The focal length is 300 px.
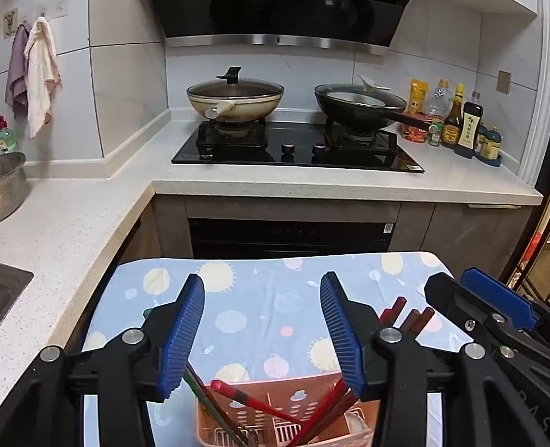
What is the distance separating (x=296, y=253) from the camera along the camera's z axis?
85.4 cm

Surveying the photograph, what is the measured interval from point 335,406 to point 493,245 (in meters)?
1.005

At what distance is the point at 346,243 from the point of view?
33.17 inches

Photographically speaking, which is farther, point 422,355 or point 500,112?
point 500,112

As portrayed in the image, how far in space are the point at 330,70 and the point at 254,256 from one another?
0.806 metres

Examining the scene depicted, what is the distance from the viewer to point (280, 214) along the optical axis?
77.7 cm

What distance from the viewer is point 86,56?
1.702 ft

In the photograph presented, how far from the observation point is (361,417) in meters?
0.290

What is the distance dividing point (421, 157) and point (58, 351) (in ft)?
3.526

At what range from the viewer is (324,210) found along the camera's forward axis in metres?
0.773

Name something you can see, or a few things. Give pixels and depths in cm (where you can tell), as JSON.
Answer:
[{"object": "wall", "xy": [37, 77], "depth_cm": 48.5}, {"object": "pink plastic utensil basket", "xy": [284, 442]}, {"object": "gas stove", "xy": [299, 149], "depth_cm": 90.2}, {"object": "blue dotted cloth", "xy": [270, 303], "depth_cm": 47.4}]

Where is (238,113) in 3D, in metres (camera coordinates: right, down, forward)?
(-0.105, -0.321, 0.817)

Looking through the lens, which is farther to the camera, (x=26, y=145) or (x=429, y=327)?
(x=26, y=145)

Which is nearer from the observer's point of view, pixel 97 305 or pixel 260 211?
pixel 97 305

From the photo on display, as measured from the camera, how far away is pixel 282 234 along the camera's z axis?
0.818m

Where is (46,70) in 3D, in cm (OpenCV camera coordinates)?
(-56.8, -37.1, 49.6)

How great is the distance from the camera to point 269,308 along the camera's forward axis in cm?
46.8

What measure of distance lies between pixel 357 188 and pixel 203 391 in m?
0.626
